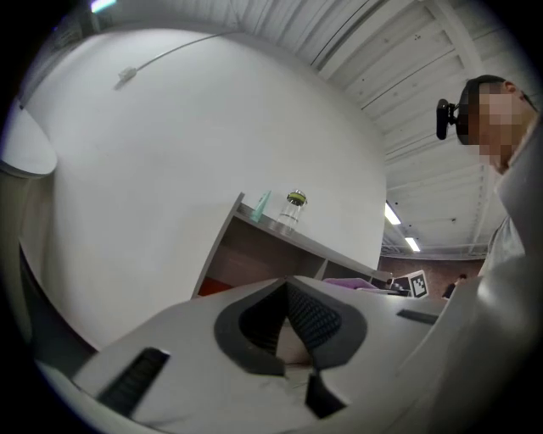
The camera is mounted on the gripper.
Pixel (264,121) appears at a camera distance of 20 inches.
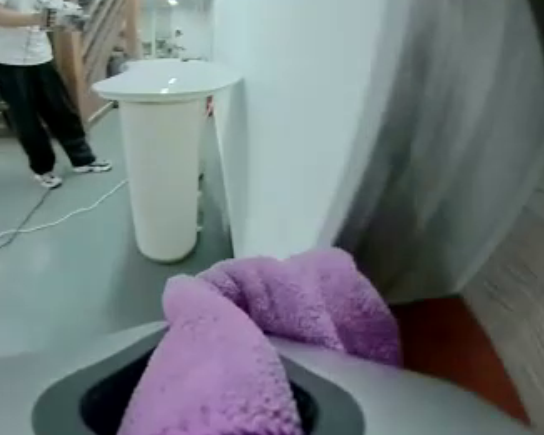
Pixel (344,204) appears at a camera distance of 4 inches.
